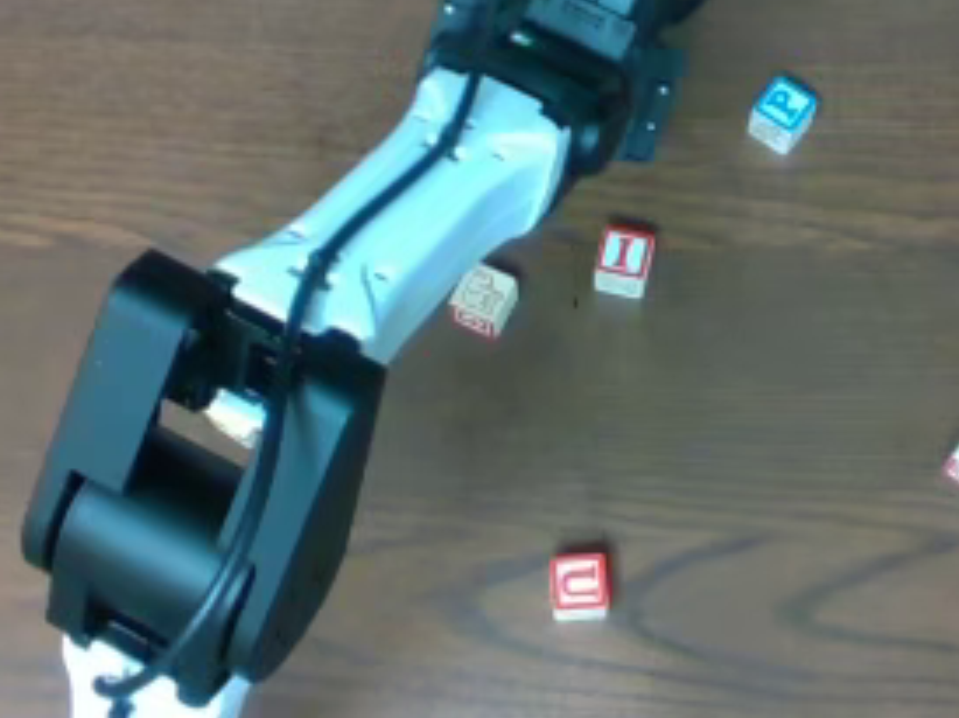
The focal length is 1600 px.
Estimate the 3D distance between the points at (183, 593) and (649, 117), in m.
0.440
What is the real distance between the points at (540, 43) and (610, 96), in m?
0.037
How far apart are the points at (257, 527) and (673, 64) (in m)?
0.447
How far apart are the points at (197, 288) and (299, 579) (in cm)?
10.1
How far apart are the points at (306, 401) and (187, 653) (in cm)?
10.2
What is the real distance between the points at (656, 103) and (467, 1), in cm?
11.6
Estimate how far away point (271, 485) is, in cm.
50.7
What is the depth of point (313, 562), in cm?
53.5
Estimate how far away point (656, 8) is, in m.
0.735
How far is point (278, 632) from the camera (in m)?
0.535
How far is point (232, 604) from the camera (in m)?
0.520
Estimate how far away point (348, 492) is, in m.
0.535
